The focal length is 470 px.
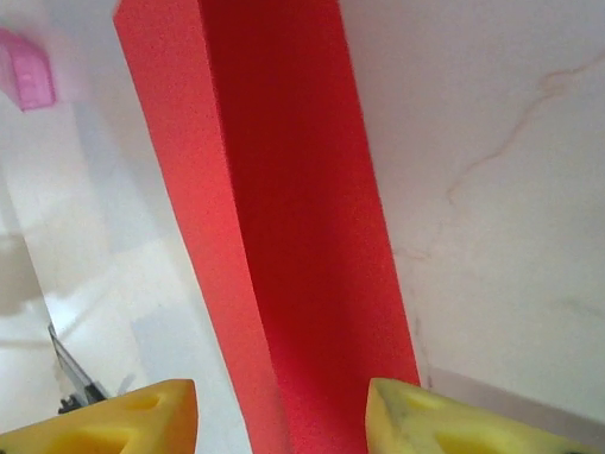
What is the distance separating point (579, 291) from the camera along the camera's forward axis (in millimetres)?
86

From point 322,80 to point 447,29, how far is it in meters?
0.035

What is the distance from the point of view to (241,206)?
0.161 meters

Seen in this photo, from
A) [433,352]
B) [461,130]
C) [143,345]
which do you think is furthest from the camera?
[143,345]

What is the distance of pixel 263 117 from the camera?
5.44 inches

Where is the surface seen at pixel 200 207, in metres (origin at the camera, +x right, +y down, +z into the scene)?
(-0.042, -0.008, 0.187)

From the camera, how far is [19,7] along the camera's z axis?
1.013 feet

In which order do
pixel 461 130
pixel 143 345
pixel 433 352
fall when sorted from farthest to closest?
pixel 143 345 > pixel 433 352 > pixel 461 130

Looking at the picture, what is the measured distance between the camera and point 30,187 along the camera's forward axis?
1.591 ft

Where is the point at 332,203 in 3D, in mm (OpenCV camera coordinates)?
(8, -6, 127)

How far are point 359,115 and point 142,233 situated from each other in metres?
0.178

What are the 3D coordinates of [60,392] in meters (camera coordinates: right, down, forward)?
(-0.396, 0.271, 0.732)

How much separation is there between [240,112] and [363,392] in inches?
3.68

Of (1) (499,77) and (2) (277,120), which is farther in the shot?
(2) (277,120)

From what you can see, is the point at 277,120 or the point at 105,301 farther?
the point at 105,301

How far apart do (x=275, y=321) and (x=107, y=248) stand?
19.8 centimetres

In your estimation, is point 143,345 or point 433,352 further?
point 143,345

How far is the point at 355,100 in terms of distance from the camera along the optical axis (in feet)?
0.364

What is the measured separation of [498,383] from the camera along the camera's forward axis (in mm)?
105

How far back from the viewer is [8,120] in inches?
18.47

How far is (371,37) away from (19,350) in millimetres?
768

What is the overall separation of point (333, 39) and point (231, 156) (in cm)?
6.0

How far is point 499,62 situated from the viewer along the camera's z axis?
0.085 metres
